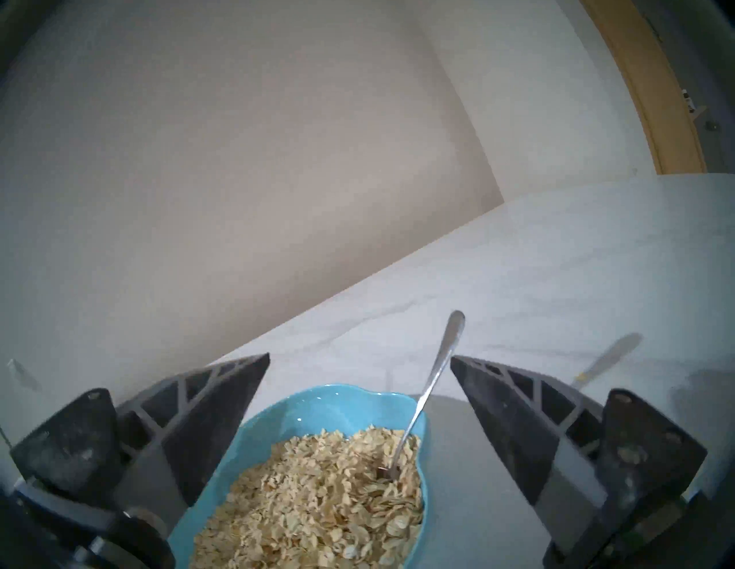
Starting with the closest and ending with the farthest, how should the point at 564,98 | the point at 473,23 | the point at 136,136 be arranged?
the point at 564,98
the point at 473,23
the point at 136,136

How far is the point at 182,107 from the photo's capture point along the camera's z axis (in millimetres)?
806

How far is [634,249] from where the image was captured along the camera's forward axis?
293 millimetres

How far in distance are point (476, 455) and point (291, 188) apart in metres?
0.906

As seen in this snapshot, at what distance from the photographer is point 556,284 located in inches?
12.81

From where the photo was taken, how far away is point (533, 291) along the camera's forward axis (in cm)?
34.0

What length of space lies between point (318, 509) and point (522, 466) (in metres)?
0.154

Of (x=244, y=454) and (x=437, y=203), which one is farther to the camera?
(x=437, y=203)

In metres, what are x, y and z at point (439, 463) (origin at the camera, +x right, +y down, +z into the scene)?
(0.056, 0.133, 0.189)

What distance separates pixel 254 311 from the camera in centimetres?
95.6

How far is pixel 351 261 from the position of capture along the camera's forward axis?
0.987 m

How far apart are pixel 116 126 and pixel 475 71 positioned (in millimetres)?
1218

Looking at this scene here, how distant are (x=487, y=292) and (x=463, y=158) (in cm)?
78.1

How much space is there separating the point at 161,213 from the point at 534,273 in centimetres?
104.7

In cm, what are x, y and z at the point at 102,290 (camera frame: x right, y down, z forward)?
(-92.0, 3.4, 84.7)

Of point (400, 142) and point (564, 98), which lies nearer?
point (564, 98)

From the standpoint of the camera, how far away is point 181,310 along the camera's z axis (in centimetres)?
91.0

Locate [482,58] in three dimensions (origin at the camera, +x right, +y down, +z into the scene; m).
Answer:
(0.369, -0.691, 0.756)

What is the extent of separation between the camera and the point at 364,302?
0.650 m

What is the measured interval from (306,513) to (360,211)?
89.2 cm

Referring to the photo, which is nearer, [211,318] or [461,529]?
[461,529]

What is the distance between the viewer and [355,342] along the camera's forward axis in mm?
464

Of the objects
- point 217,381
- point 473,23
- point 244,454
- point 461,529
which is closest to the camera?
point 217,381
